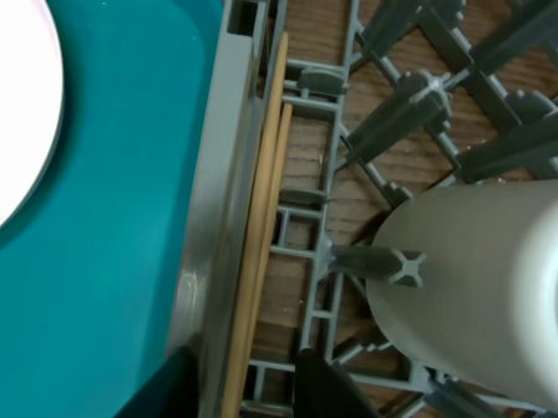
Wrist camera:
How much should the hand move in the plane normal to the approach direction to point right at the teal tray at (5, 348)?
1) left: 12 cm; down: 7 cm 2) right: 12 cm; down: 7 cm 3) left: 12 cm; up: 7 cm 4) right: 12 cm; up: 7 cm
1)
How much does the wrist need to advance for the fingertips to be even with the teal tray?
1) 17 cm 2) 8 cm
2)
